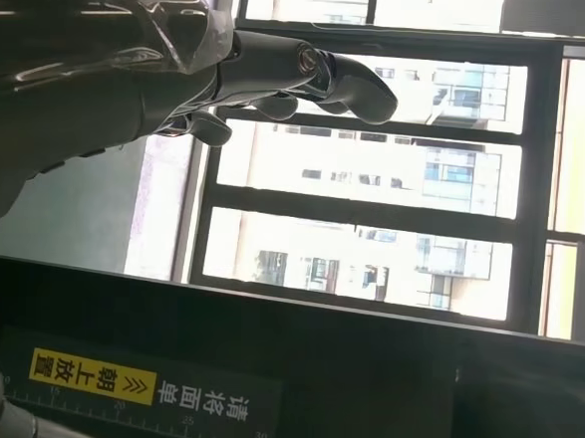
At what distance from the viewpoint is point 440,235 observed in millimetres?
2808

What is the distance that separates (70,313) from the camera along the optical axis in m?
0.30

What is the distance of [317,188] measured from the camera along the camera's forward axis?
9.874 feet

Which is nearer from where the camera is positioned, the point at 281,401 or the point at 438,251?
the point at 281,401

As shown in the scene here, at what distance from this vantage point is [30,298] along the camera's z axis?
309 millimetres

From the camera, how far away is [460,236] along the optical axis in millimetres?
2775

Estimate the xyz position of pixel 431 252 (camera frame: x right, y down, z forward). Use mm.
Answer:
(901, 217, 2815)

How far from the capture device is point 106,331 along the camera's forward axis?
29.8 centimetres

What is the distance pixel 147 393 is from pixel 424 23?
3.15 meters

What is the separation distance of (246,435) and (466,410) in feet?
0.45

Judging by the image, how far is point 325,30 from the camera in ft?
10.04

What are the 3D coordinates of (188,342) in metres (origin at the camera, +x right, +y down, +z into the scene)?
(-0.070, 0.084, 0.289)

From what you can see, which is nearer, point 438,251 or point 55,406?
point 55,406

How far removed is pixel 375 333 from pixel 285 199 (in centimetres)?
277.3

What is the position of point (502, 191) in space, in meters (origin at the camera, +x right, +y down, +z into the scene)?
(1.341, -0.175, 2.759)

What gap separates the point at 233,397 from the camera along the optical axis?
0.28m

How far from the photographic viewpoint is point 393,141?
294.0 centimetres

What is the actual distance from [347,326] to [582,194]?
2.82 metres

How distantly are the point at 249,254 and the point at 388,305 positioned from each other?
1007 millimetres

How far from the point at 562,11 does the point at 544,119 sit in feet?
2.03

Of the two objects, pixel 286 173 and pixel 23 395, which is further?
pixel 286 173
